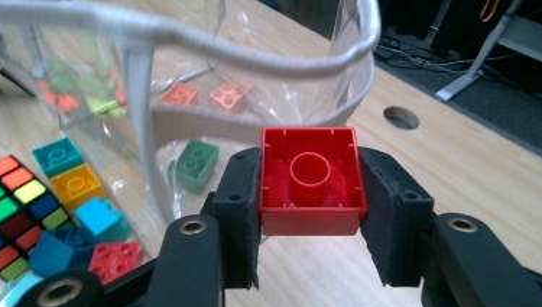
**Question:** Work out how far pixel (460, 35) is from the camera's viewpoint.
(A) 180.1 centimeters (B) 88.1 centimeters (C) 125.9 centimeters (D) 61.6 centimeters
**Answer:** A

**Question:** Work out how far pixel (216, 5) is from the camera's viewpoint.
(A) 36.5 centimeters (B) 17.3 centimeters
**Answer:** A

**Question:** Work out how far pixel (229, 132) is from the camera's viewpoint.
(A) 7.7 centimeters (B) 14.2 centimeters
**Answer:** B

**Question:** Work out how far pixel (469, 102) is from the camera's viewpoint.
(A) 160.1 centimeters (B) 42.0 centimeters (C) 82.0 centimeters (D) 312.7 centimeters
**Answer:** A

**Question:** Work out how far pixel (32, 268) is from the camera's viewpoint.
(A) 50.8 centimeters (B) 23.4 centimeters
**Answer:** B

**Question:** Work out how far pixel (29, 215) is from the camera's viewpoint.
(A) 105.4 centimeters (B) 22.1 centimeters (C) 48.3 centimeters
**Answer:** B

